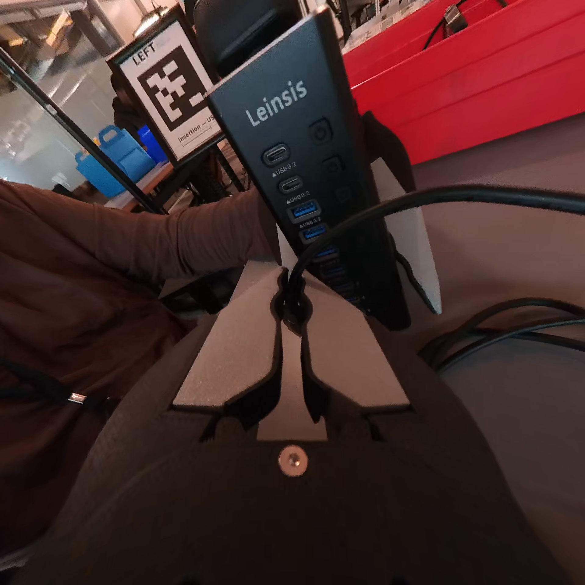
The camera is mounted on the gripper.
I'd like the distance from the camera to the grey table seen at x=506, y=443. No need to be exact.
about 12cm
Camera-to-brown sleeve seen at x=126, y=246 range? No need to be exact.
about 38cm
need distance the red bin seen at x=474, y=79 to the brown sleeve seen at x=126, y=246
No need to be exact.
about 46cm
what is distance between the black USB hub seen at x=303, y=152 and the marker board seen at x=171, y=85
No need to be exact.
about 85cm
